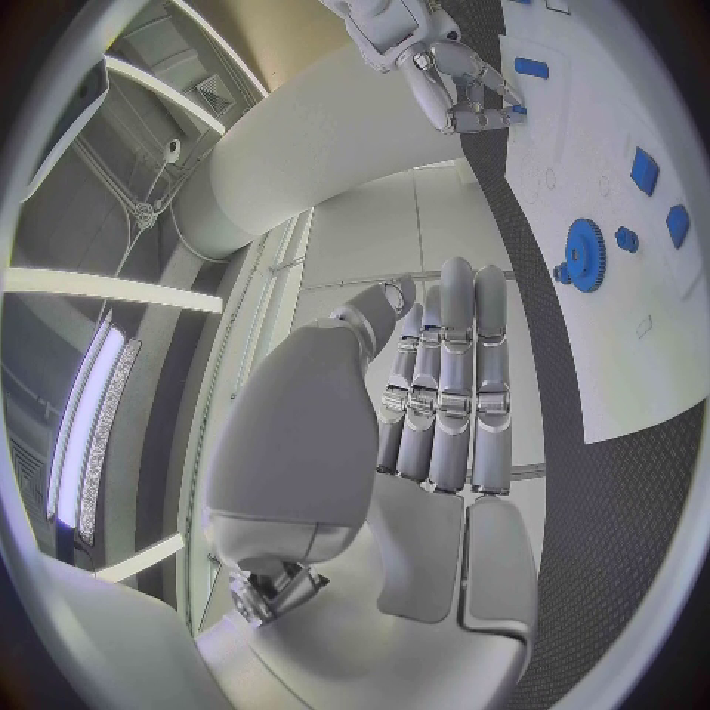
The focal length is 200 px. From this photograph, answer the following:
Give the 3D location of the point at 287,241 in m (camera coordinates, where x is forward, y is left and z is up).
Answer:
(1.796, 0.693, 0.911)

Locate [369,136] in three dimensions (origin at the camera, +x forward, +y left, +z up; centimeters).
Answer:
(75.4, -5.3, 85.4)

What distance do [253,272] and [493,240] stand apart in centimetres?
183.2

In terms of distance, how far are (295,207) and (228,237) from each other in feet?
2.288

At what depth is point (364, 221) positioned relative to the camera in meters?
1.209

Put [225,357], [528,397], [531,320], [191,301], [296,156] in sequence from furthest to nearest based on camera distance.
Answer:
[225,357] > [191,301] > [296,156] > [528,397] > [531,320]

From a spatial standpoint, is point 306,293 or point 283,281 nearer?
point 306,293

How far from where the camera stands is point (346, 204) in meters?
1.318

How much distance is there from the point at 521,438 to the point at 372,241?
112.1cm

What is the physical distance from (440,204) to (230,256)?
1854 mm

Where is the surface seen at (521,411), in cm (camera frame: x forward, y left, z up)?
(64.3, -65.5, -17.6)

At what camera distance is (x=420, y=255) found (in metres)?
1.002

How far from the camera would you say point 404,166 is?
2.816 feet

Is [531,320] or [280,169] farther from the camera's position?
[280,169]

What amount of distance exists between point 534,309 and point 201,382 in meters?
1.832

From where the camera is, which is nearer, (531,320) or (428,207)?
(531,320)

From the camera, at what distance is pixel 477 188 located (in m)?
0.961

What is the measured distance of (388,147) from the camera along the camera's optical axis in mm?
786

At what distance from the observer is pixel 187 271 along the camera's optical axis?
4.571 feet

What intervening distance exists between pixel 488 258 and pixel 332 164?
0.912 meters

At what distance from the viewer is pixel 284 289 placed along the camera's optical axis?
5.331 feet

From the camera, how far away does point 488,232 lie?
87.9 cm

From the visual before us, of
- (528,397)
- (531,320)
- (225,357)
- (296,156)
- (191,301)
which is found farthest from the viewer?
(225,357)
